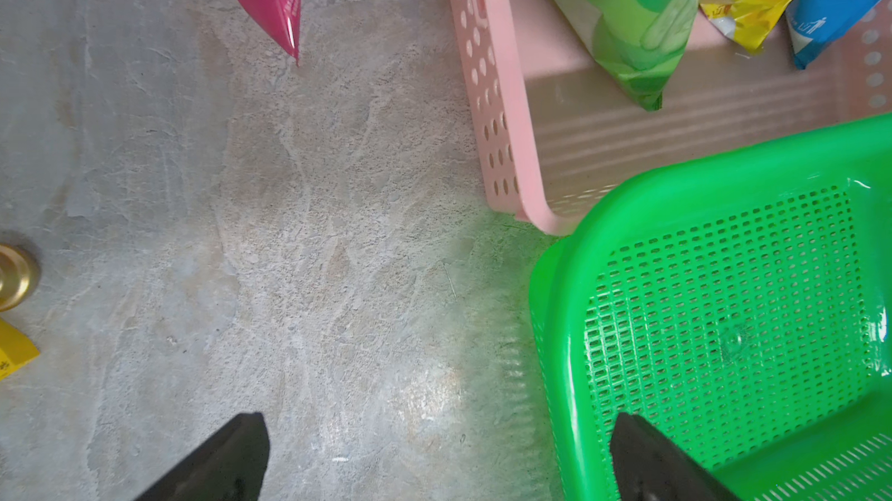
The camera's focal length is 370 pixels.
In the left-right direction, the gold knob is displaced from the claw by 20 cm to the left.
The green basket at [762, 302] is located 29 cm from the end effector's fingertips.
The approach-axis offset between the TCP and the gold knob is 8 cm.
